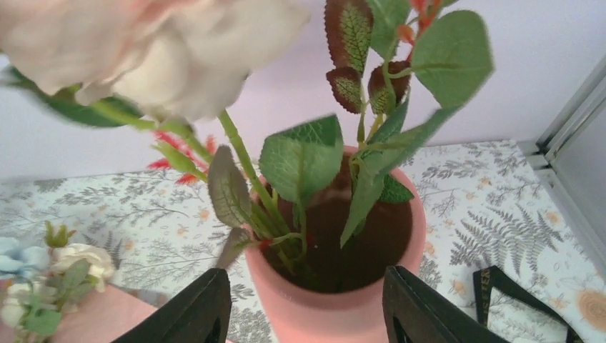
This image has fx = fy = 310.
(1) If the salmon-pink vase at <312, 317> and the pale blue bloom at <23, 261> were both pushed rightward across the camera's view, which of the pale blue bloom at <23, 261> or the salmon-pink vase at <312, 317> would be in the lead?
Solution: The salmon-pink vase.
(2) Would it be false to say the pale blue bloom at <23, 261> is to the left of the salmon-pink vase at <312, 317> from the camera's view?
Solution: No.
(3) In a depth map from this camera where larger values mean farther, would the pale blue bloom at <23, 261> have a smaller value than the salmon-pink vase at <312, 317>?
Solution: No.
